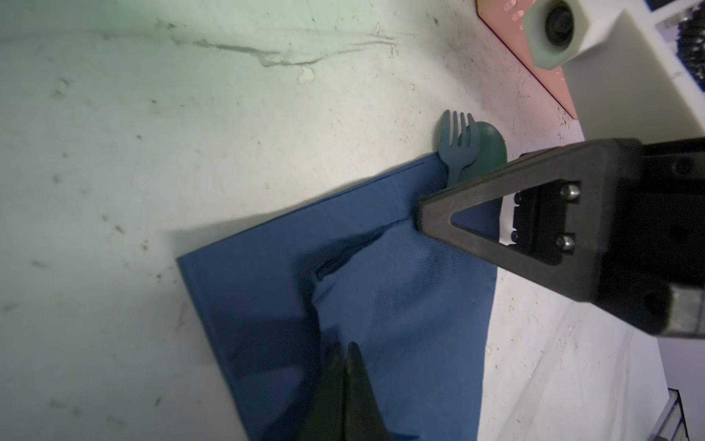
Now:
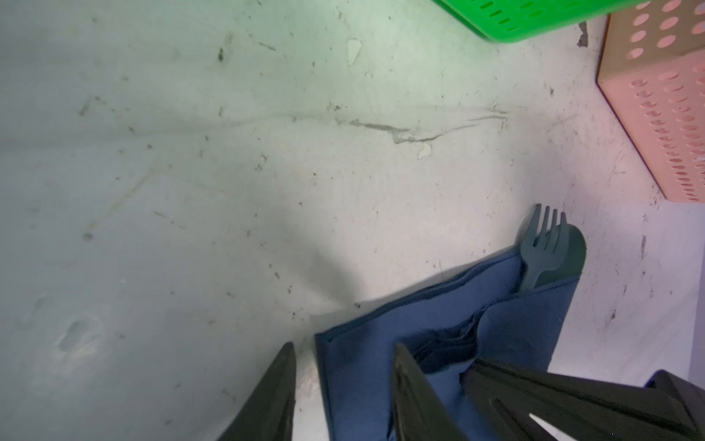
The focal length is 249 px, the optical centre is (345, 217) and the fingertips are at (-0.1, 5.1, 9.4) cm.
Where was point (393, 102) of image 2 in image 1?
[250, 22]
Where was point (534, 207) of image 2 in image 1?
[442, 113]
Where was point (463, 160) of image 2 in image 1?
[356, 85]
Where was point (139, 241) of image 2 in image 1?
out of view
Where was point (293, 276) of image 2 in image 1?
[146, 229]
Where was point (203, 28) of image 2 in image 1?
out of view
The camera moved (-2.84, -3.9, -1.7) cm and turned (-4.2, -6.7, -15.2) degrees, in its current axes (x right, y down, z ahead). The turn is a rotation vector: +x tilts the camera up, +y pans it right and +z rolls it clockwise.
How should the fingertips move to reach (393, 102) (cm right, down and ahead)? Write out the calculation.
Match in image 1: (250, 22)
Lens distortion: small
With the camera's turn undone = (250, 22) rotated by (4.2, 6.7, 15.2) degrees = (335, -19)
Disparity in y = -19 − 102 = -121 px
Pixels from centre = -19 − 217 = -236 px
Depth = (focal length × move down − pixels from centre × move ahead) / disparity = (249 × (-3.9) − (-236) × (-1.7)) / (-121) = (-971.1 − 401.2) / (-121) = -1372.3 / (-121) = 11.3 cm
Right of the camera ≈ 2.2 cm
Down from the camera ≈ -4.9 cm
Offset = (right, down, depth) − fingertips = (2.2, -4.9, 11.3) − (-0.1, 5.1, 9.4) = (2.3, -10.0, 1.9) cm
Would the fingertips close on that exact spot? no
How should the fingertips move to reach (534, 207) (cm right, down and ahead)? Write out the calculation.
Match in image 1: (442, 113)
Lens distortion: small, but non-square pixels can throw off triangulation
Depth ≈ 17.7 cm
Right of the camera = (x − centre x) × depth / focal length = (534 − 345) × 17.7 / 249 = 13.4 cm
Down from the camera = (y − centre y) × depth / focal length = (207 − 217) × 17.7 / 249 = -0.7 cm
Offset = (right, down, depth) − fingertips = (13.4, -0.7, 17.7) − (-0.1, 5.1, 9.4) = (13.5, -5.8, 8.3) cm
Would the fingertips close on that exact spot? no
